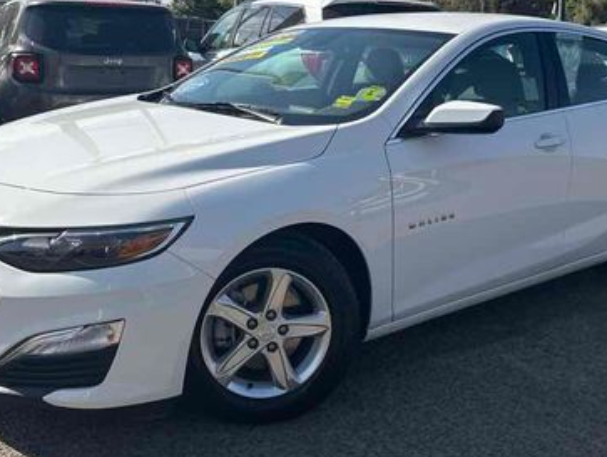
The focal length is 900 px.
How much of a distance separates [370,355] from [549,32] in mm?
1986

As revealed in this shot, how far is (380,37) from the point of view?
4.53 meters

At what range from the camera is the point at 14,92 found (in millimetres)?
7619

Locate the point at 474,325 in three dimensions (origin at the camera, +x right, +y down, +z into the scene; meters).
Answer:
(0.90, 0.51, 4.76)

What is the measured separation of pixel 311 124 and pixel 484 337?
1.55m

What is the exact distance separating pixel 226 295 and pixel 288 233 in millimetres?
344

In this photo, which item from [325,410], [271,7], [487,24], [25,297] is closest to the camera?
[25,297]

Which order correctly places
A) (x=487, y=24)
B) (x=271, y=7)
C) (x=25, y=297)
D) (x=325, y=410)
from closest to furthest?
(x=25, y=297), (x=325, y=410), (x=487, y=24), (x=271, y=7)

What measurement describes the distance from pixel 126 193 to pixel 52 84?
4773 mm

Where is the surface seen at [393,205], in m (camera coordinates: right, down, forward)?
(0.38, -0.10, 3.74)

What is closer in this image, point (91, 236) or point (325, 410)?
point (91, 236)

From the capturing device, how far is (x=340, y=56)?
14.7ft

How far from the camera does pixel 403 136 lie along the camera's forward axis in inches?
152

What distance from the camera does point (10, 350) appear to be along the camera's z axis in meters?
3.10

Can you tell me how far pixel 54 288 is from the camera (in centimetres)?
304

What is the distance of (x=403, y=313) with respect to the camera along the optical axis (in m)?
3.94

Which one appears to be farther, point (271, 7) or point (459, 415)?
point (271, 7)

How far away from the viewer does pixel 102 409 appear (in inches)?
126

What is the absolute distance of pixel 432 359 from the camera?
4.31 m

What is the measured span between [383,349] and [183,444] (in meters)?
1.32

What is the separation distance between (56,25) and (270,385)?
5.20m

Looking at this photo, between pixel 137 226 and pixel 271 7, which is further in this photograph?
pixel 271 7

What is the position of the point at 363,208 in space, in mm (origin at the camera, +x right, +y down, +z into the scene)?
(243, -82, 3631)
